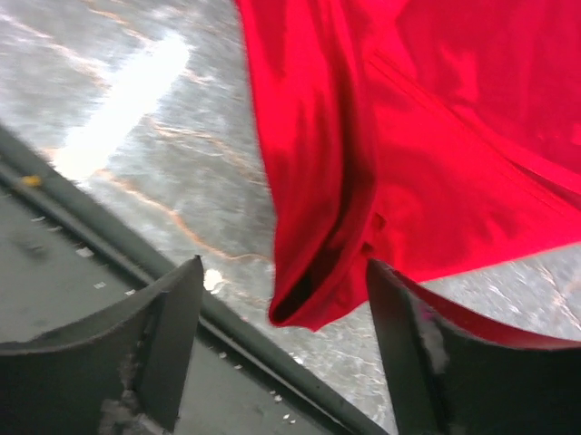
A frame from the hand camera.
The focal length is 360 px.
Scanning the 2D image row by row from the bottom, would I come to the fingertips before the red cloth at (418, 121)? Yes
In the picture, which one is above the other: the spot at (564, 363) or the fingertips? The fingertips
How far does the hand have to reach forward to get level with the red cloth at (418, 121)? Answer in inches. Roughly 3 in
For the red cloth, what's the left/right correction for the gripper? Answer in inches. 3 in right
